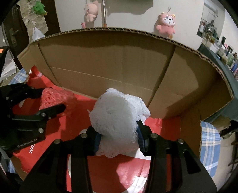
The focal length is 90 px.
the pink puff at pixel [52, 96] distance from viewpoint:
14 centimetres
proximity winner the red bag at pixel [104, 170] vs point [80, 116]:
the red bag at pixel [104, 170]
farther object (point [99, 159] | the white puff at pixel [117, 112]):
point [99, 159]
camera range to point [126, 36]:
7 centimetres
more distant of point [80, 95] / point [108, 137]:
point [80, 95]
